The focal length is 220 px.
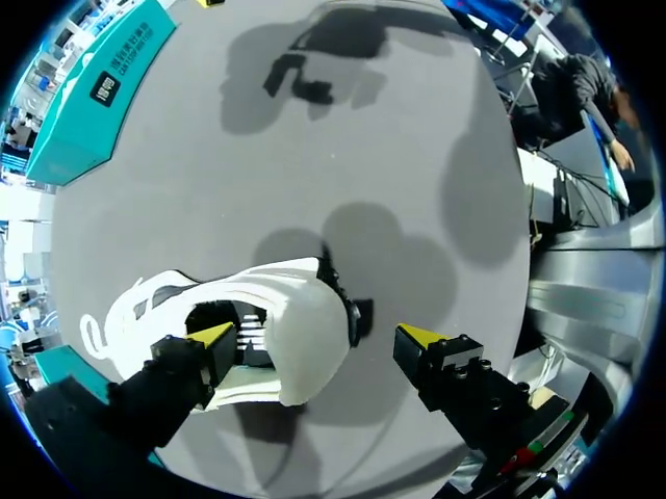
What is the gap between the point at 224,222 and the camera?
0.199m

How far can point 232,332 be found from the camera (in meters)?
0.096

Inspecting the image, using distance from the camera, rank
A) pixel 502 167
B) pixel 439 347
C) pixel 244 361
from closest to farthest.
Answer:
pixel 439 347, pixel 244 361, pixel 502 167

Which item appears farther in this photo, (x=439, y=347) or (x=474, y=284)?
(x=474, y=284)

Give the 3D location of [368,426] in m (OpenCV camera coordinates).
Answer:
(0.051, 0.211, 0.194)

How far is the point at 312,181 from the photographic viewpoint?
19.8 cm

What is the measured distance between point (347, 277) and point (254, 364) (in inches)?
4.33

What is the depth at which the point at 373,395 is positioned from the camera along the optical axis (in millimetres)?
195

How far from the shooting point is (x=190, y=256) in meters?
0.200

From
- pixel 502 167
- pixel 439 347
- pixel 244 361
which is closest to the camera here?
pixel 439 347

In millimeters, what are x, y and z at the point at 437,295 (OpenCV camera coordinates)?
(110, 46, 195)

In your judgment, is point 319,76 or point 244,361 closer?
point 244,361

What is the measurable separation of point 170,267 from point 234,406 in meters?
0.181

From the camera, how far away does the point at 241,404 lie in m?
0.197

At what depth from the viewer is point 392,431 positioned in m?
0.193

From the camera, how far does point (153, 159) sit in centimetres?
20.2

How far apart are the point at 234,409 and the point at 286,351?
0.680ft

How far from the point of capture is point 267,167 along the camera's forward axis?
0.199 metres

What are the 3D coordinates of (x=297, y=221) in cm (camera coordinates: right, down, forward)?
(-2.6, -2.4, 19.8)

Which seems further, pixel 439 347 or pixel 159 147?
pixel 159 147

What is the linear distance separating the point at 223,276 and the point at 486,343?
11.98 inches

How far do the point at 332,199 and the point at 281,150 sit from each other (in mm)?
72

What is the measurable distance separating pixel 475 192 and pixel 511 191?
67mm
